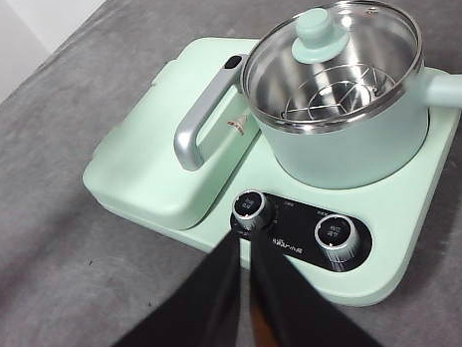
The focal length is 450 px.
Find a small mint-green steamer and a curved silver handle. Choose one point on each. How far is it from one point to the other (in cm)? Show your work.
Small mint-green steamer: pixel (338, 87), depth ≈ 40.7 cm
Curved silver handle: pixel (185, 142), depth ≈ 42.9 cm
Gap across the image ≈ 15.0 cm
Depth gap = 42.9 − 40.7 = 2.2 cm
Distance = √(gap across the image² + depth gap²) = √(15.0² + 2.2²) = 15.2 cm
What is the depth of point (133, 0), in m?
1.00
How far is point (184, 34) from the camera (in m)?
0.82
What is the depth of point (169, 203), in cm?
42.7
